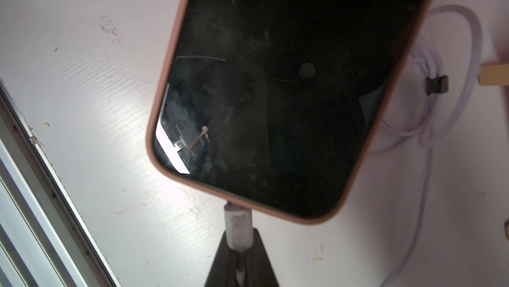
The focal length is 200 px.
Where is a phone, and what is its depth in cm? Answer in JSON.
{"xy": [294, 30], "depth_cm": 6.9}
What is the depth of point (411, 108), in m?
0.197
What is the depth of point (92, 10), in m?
0.176
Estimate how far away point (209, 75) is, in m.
0.070
